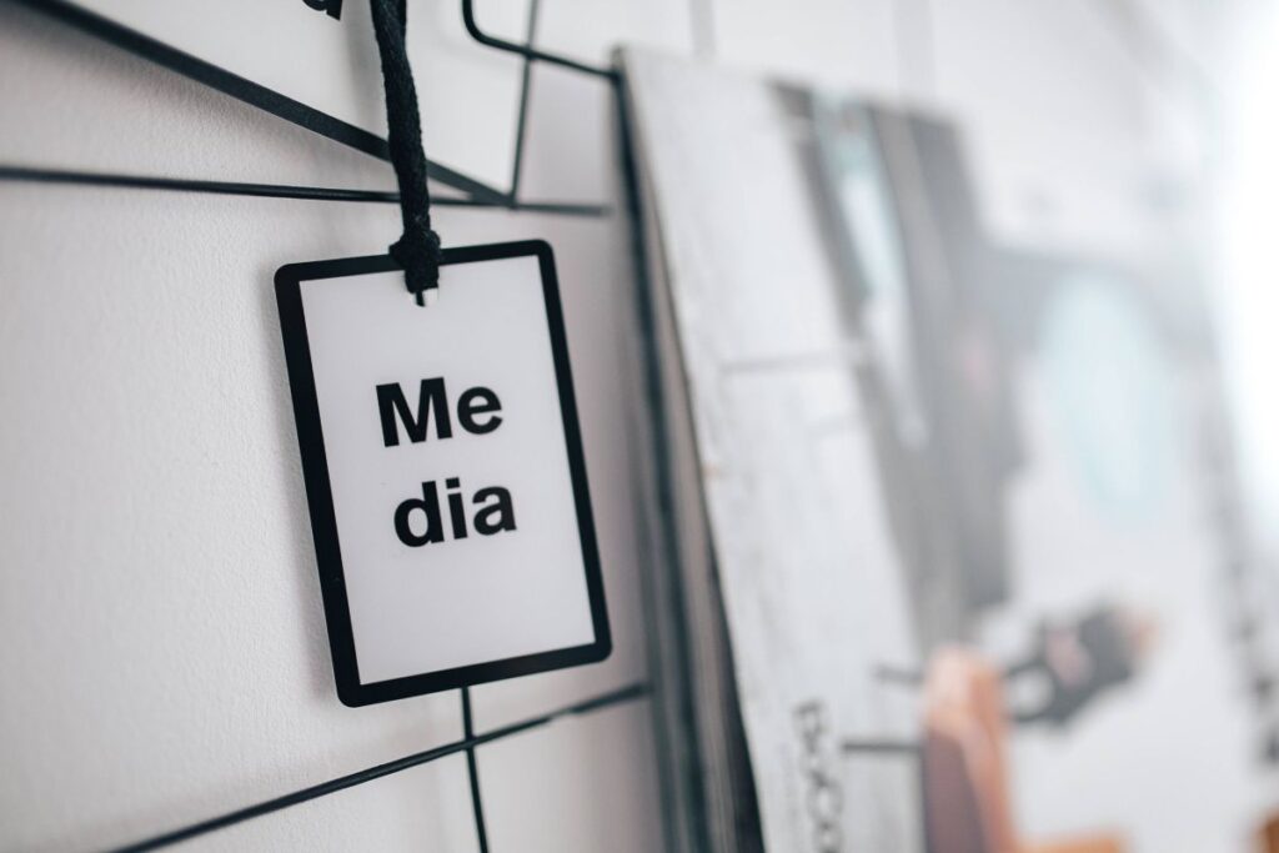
Question: Let's figure out how wide the hanging tag at [444, 471] is.
Answer: Around 62 millimetres.

Question: what is distance of the hanging tag at [444, 471] to the camera
Answer: Around 267 millimetres.

